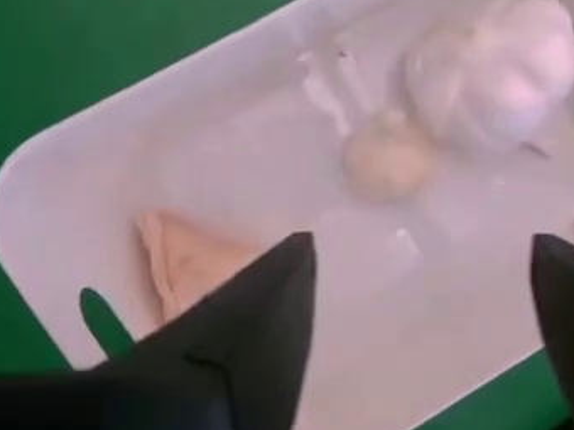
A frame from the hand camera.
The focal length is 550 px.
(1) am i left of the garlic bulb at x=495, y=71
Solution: yes
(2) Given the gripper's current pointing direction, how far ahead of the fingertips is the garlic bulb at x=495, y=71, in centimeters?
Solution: Roughly 8.4 cm ahead of the tips.
